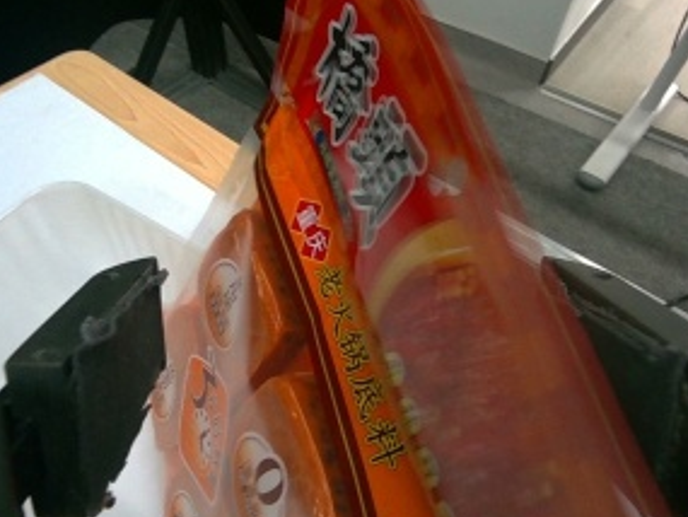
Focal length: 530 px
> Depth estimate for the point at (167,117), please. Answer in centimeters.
48.9 cm
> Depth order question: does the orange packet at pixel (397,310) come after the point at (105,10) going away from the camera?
No
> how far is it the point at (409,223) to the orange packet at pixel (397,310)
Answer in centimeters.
2.2 cm
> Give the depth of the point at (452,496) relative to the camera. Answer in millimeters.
117 mm
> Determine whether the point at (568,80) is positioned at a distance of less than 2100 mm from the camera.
Yes
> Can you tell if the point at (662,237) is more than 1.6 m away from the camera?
No
